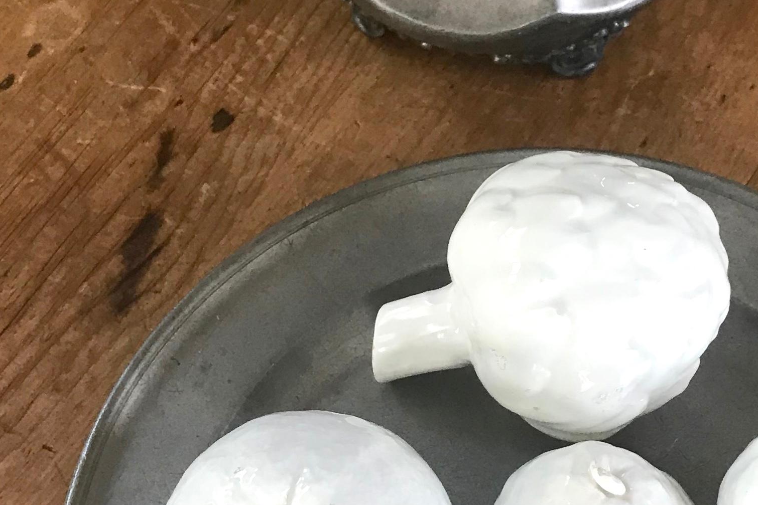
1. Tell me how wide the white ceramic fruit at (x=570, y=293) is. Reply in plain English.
It measures about 9.1 cm.
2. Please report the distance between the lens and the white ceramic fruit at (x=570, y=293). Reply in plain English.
That's 62.6 cm.
